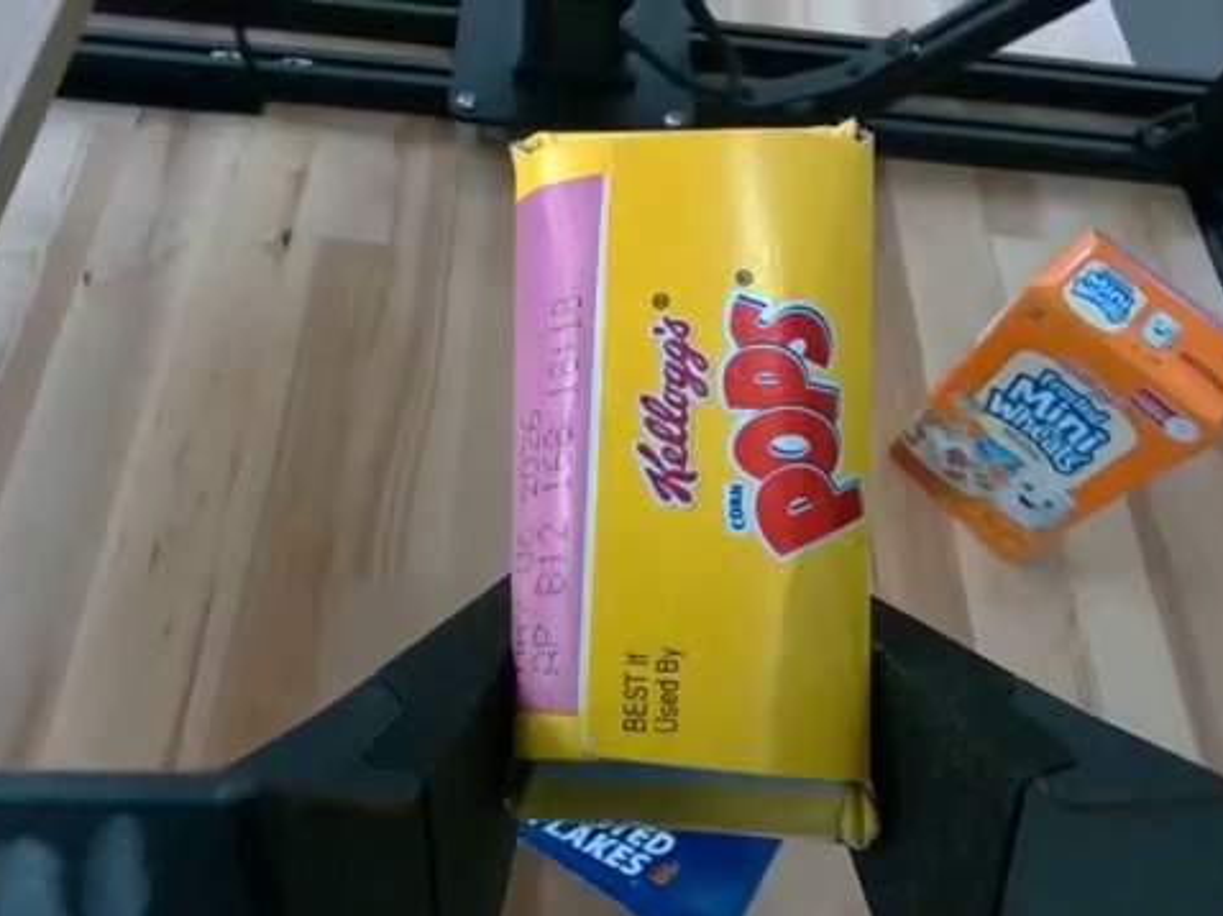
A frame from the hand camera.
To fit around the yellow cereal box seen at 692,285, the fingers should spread 3.3 cm.
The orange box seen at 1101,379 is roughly 7.5 cm across.
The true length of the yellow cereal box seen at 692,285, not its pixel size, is 6.9 cm.
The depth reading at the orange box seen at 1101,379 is 27.7 cm.
